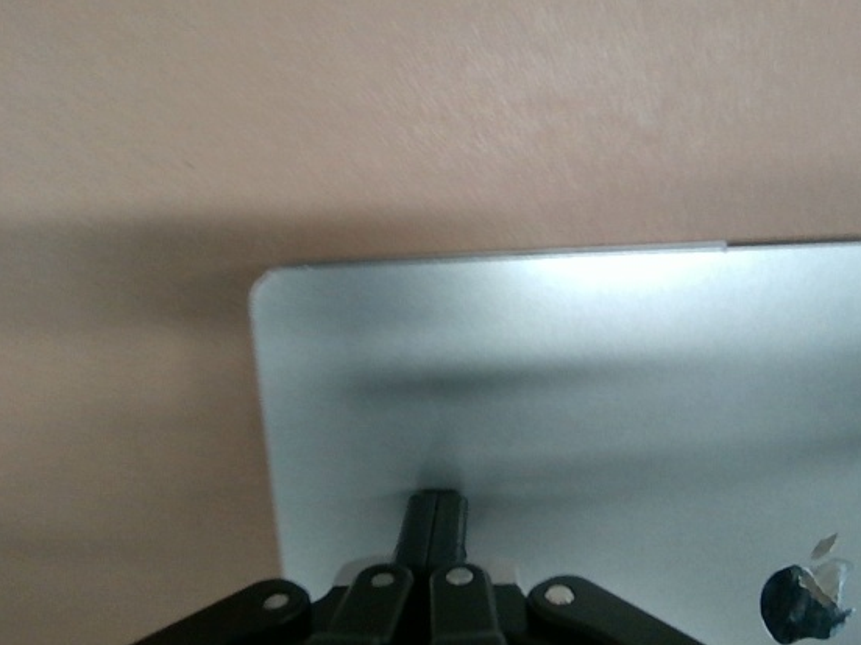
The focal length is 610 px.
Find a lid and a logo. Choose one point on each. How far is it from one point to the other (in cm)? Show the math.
Lid: at (627, 374), depth ≈ 16.7 cm
Logo: at (805, 603), depth ≈ 19.1 cm
Difference across the image ≈ 9.9 cm
Depth difference = 19.1 - 16.7 = 2.4 cm
Straight-line distance = √(difference across the image² + depth difference²) = √(9.9² + 2.4²) = 10.2 cm
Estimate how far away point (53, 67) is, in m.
0.14
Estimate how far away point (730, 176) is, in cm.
16.4
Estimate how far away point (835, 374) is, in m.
0.17
